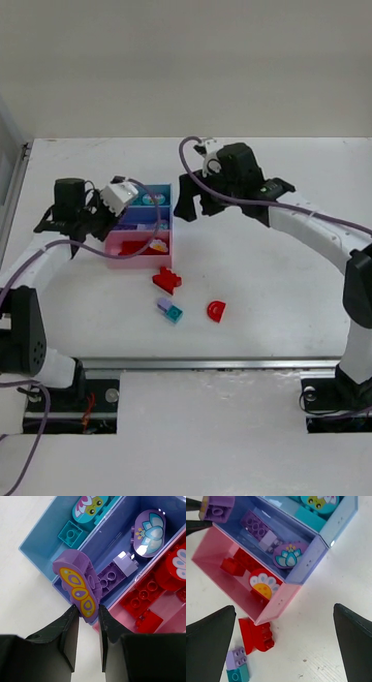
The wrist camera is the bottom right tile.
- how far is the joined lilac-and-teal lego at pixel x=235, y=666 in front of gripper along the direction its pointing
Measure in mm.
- 16 mm.
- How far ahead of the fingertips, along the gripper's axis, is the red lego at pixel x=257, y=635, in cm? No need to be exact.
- 5 cm.
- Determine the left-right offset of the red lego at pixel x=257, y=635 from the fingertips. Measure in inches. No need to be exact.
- Left by 2 in.
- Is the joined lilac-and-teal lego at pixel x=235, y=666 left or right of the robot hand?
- Left.
